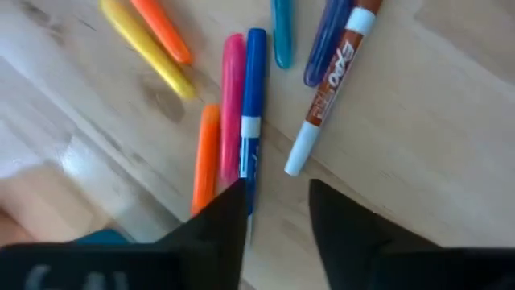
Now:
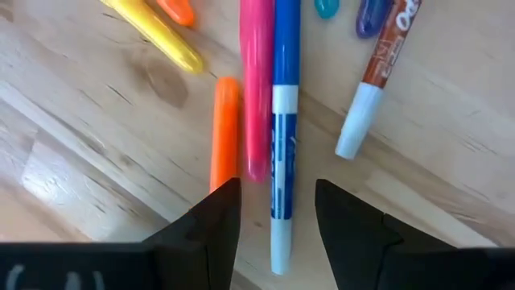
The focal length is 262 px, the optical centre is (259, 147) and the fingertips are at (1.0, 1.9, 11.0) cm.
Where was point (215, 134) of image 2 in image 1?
[200, 146]
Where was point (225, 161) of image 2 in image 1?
[206, 167]
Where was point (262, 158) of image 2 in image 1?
[232, 167]
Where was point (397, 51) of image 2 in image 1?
[330, 100]
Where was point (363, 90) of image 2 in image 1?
[305, 127]
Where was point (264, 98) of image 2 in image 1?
[235, 124]
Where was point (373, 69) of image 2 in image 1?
[312, 112]
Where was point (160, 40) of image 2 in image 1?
[164, 73]
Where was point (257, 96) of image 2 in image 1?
[231, 122]
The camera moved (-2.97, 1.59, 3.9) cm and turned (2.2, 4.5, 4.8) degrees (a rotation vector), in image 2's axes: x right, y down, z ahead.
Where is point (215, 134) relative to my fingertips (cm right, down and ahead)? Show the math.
In image 1: (200, 146)
Lens distortion: small
Without the rotation = (200, 146) rotated by (-2.2, -4.5, -4.8) degrees = (178, 162)
Shift in x = 178 - 215 = -37 px
Pixels from centre = 178 - 259 = -81 px
Depth = (focal length × move right - pixels from centre × move ahead) / shift = (262 × (-2.97) - (-81) × 3.9) / (-37) = (-778.14 - (-315.9)) / (-37) = -462.24 / (-37) = 12.5 cm
Right of the camera = (x - centre x) × depth / focal length = (215 - 259) × 12.5 / 262 = -2.1 cm
Down from the camera = (y - centre y) × depth / focal length = (134 - 147) × 12.5 / 262 = -0.6 cm
From the fingertips = (right, down, depth) - fingertips = (-2.1, -0.6, 12.5) - (1.0, 1.9, 11.0) = (-3.1, -2.5, 1.5) cm
Is that point where the fingertips would close? no
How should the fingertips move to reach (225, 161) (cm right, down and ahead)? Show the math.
In image 1: (206, 167)
Lens distortion: small
Without the rotation = (206, 167) rotated by (-2.2, -4.5, -4.8) degrees = (186, 183)
Shift in x = 186 - 225 = -39 px
Pixels from centre = 186 - 259 = -73 px
Depth = (focal length × move right - pixels from centre × move ahead) / shift = (262 × (-2.97) - (-73) × 3.9) / (-39) = (-778.14 - (-284.7)) / (-39) = -493.44 / (-39) = 12.7 cm
Right of the camera = (x - centre x) × depth / focal length = (225 - 259) × 12.7 / 262 = -1.6 cm
Down from the camera = (y - centre y) × depth / focal length = (161 - 147) × 12.7 / 262 = 0.7 cm
From the fingertips = (right, down, depth) - fingertips = (-1.6, 0.7, 12.7) - (1.0, 1.9, 11.0) = (-2.6, -1.2, 1.7) cm
Is that point where the fingertips would close? no
